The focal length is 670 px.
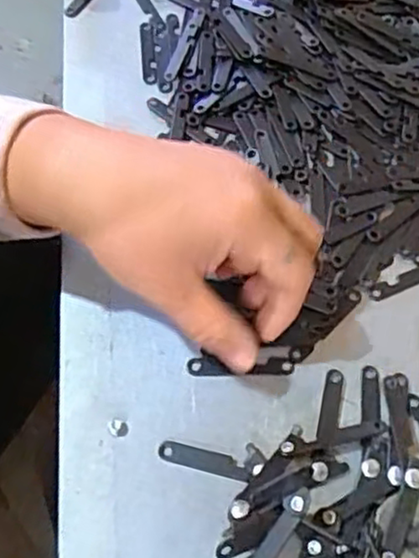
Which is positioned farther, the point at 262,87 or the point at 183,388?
the point at 262,87

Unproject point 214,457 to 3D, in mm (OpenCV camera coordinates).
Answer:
(3, 81, 320)

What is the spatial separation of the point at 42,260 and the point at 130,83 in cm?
20.9

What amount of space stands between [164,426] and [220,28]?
253 millimetres

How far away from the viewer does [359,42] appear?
418mm

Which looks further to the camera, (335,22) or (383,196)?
(335,22)

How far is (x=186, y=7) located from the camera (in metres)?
0.439

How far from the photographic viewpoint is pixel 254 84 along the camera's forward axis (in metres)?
0.405

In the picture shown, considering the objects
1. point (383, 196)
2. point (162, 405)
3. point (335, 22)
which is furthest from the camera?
point (335, 22)

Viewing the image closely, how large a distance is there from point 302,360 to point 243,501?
76 millimetres

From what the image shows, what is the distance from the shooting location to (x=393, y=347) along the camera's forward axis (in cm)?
34.5

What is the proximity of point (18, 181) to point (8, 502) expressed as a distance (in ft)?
1.250

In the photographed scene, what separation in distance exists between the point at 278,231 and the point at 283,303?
0.037 metres

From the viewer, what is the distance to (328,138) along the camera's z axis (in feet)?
1.290

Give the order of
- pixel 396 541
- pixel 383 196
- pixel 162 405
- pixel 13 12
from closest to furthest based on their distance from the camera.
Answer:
pixel 396 541 < pixel 162 405 < pixel 383 196 < pixel 13 12

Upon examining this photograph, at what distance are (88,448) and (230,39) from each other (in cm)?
26.0

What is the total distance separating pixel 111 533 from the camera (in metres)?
0.311

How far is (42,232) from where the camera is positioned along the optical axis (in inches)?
12.78

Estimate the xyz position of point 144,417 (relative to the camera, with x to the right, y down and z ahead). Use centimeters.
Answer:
(-3.0, 6.5, 32.8)

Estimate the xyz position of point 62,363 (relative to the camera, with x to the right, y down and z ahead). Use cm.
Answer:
(-7.2, 4.0, 33.9)

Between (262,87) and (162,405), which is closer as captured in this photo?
(162,405)

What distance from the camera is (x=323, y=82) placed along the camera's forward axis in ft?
1.324

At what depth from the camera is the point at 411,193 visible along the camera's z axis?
379 millimetres
